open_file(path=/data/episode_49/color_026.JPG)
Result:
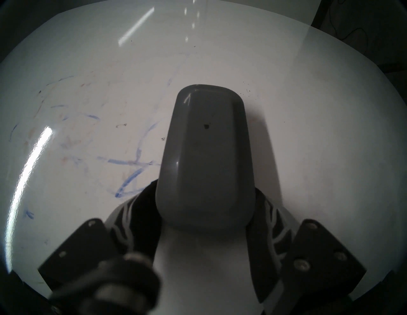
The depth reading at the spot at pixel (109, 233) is 0.063 m.
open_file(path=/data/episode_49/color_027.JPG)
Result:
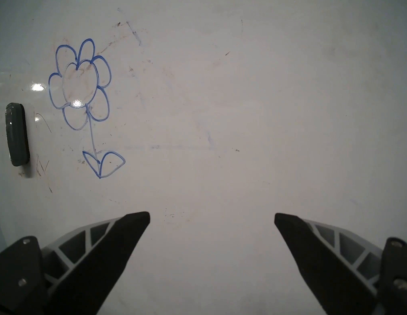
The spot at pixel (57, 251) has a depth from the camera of 0.064 m.
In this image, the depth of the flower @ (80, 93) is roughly 0.283 m.
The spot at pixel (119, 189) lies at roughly 0.285 m from the camera.
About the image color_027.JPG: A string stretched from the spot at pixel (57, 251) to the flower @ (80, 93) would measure 0.288 m.
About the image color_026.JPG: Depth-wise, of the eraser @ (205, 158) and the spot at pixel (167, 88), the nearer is the eraser @ (205, 158).
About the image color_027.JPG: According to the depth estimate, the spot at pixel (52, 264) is 0.061 m from the camera.
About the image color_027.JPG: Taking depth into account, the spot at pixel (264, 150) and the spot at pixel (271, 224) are 0.086 m apart.
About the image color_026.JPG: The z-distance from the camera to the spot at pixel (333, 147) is 0.150 m.
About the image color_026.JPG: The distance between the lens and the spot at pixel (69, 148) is 0.118 m.
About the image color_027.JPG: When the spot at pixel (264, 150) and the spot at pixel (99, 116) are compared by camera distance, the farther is the spot at pixel (99, 116).
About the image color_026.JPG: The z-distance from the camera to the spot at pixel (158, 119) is 0.143 m.
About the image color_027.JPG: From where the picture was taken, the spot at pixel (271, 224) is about 0.218 m away.
